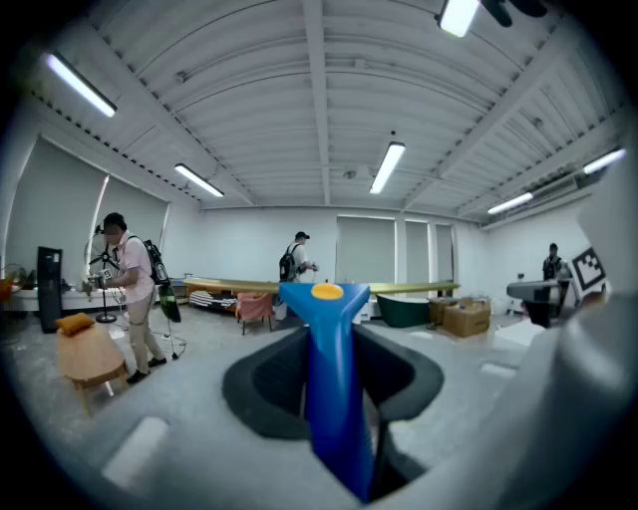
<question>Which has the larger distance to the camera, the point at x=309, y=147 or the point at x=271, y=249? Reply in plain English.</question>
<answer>I'd go with the point at x=271, y=249.</answer>
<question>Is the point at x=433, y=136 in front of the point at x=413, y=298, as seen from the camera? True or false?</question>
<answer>true</answer>
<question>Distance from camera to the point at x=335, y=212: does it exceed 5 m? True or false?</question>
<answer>false</answer>
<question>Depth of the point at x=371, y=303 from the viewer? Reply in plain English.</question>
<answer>3.33 m or so.</answer>
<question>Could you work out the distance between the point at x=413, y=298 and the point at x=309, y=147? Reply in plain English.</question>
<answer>Roughly 3.84 m.</answer>
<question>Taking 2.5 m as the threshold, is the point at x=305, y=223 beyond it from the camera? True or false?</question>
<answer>true</answer>
